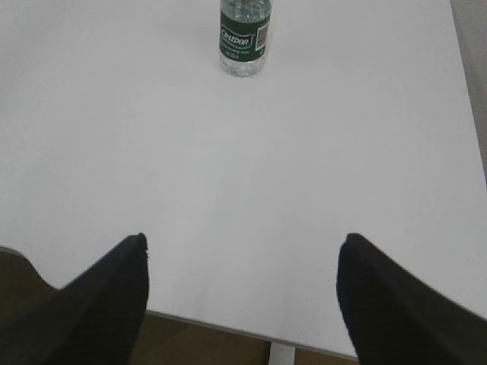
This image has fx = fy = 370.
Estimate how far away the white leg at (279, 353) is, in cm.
98.7
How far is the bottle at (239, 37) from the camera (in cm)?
43.2
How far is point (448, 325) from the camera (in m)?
0.071
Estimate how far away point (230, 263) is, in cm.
34.4
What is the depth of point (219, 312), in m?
0.321
